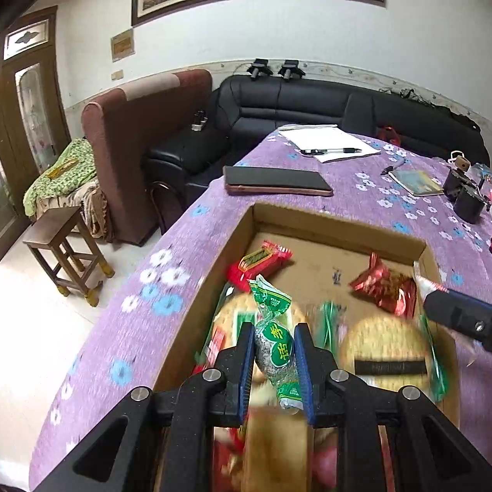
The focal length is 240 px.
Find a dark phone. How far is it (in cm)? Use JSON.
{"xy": [276, 180], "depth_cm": 33.0}
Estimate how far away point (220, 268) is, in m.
0.20
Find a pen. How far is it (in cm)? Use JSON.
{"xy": [330, 151], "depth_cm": 44.6}
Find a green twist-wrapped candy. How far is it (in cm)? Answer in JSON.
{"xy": [275, 345], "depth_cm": 10.6}
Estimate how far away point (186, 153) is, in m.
1.03
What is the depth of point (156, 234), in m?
1.41
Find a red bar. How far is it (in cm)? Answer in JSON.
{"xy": [258, 264], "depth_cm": 20.9}
